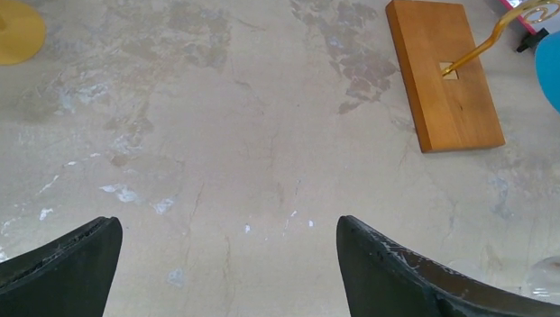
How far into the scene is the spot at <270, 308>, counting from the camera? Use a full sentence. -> From the lens, the spot at <270, 308> is about 15.1 in away.
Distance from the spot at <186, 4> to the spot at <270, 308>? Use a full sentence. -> The segment joining the spot at <270, 308> and the spot at <186, 4> has a length of 13.7 in.
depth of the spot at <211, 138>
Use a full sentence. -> Measured from the camera, the spot at <211, 138> is 16.1 in away.
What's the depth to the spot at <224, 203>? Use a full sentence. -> The camera sees the spot at <224, 203> at a depth of 15.5 in.
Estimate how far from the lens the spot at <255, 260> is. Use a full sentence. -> The camera's distance to the spot at <255, 260> comes out to 15.4 in.
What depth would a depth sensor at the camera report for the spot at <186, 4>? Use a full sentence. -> The scene depth at the spot at <186, 4> is 17.4 in.
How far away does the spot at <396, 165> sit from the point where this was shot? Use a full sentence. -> The spot at <396, 165> appears at a camera distance of 19.0 in.
